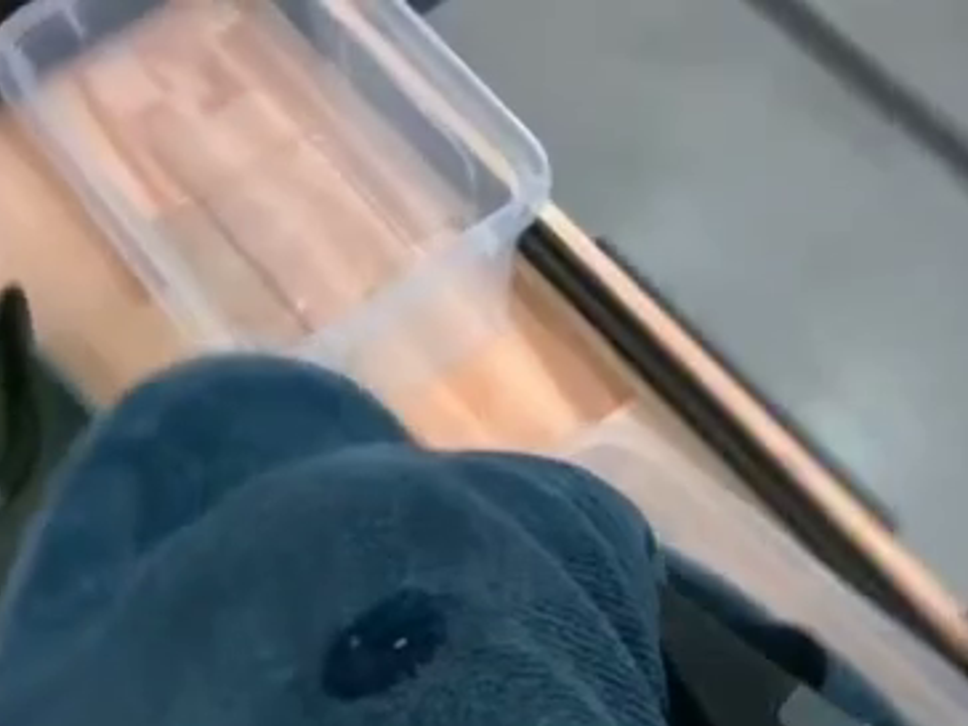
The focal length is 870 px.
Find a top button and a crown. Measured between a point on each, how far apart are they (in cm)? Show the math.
Top button: at (389, 642), depth ≈ 7.6 cm
Crown: at (501, 719), depth ≈ 6.8 cm
Gap across the image ≈ 1.1 cm
Depth gap = 7.6 - 6.8 = 0.8 cm
Straight-line distance = √(gap across the image² + depth gap²) = √(1.1² + 0.8²) = 1.4 cm
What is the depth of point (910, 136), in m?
1.661
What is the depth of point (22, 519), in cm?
48.3
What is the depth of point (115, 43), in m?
0.616
